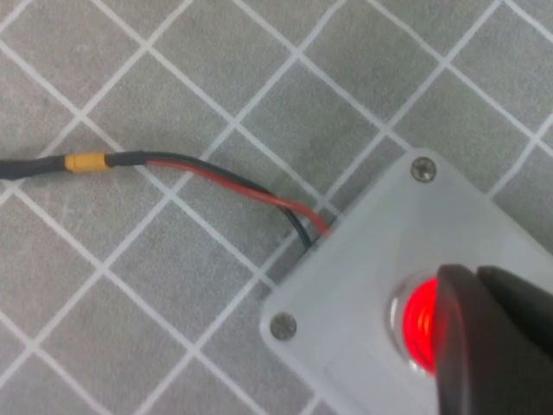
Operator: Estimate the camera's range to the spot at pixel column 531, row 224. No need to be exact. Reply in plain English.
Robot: It's roughly 214 mm from the lens.
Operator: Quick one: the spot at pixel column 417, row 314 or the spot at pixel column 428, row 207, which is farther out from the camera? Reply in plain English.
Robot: That would be the spot at pixel column 428, row 207.
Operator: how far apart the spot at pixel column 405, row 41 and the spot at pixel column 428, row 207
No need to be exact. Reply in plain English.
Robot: Close to 103 mm.
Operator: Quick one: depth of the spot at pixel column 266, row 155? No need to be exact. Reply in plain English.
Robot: 216 mm, roughly.
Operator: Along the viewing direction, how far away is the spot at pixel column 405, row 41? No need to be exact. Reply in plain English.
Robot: The spot at pixel column 405, row 41 sits about 222 mm away.
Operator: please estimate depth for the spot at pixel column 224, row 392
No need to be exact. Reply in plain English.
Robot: Around 206 mm.
